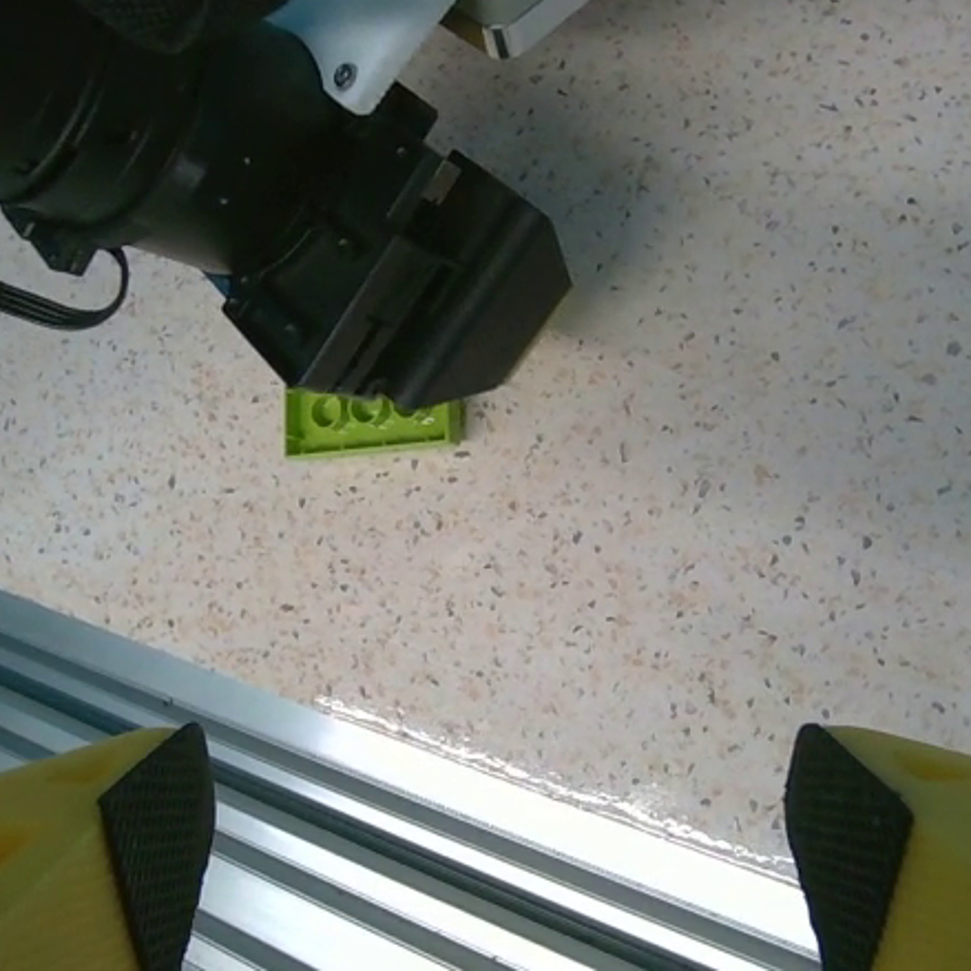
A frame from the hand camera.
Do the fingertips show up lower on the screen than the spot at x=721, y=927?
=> No.
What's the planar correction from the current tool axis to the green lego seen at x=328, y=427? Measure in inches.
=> Left by 2.2 in; down by 2.1 in.
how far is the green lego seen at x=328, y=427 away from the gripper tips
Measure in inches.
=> 8.5 in.
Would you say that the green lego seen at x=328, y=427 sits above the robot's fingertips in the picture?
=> Yes.
